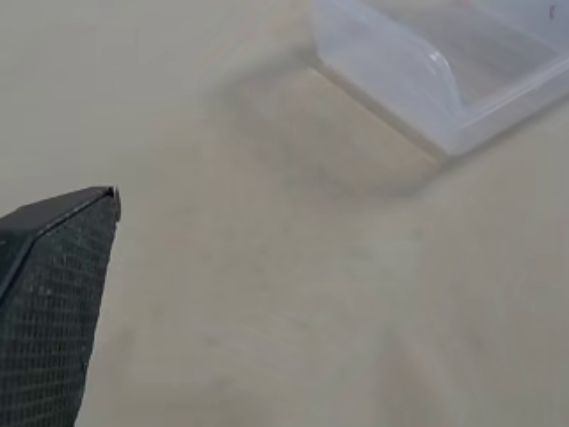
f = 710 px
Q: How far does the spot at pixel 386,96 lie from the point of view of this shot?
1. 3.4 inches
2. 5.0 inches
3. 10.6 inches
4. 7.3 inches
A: 3
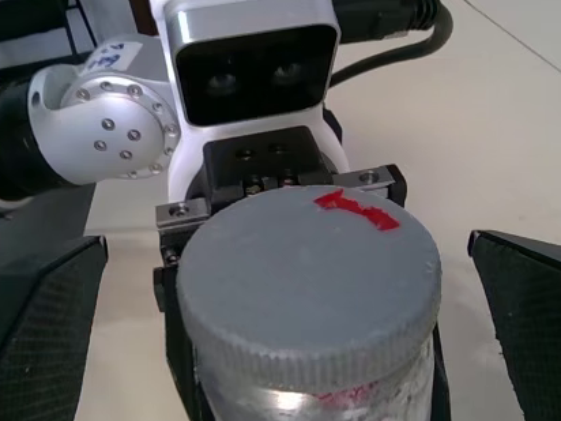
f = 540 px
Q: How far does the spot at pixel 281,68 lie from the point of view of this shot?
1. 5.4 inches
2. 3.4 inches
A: 1
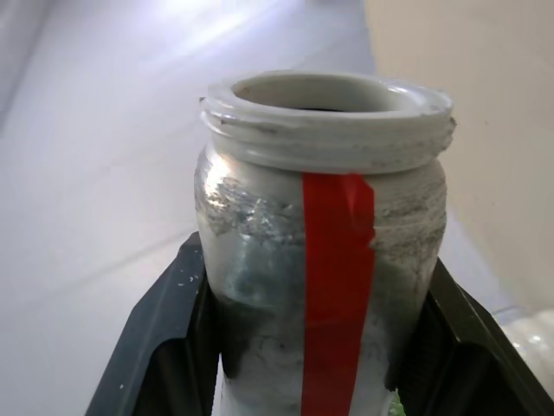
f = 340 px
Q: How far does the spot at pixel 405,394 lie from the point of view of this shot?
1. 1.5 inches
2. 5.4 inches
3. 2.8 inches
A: 3
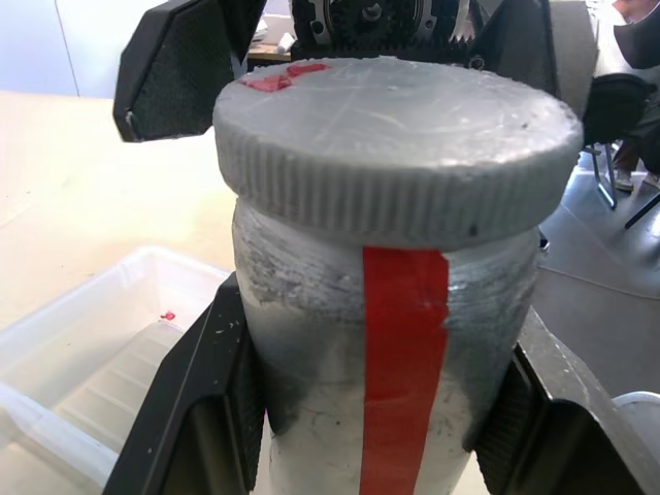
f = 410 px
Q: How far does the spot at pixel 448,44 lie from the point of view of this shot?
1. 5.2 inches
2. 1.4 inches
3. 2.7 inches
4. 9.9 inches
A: 1
